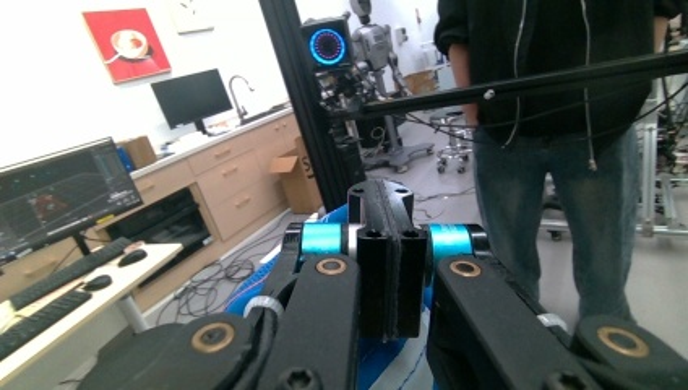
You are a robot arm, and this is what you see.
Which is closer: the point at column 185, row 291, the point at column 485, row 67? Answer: The point at column 485, row 67
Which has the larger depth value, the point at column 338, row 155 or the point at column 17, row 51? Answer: The point at column 17, row 51
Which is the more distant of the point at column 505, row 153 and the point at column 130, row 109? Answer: The point at column 130, row 109
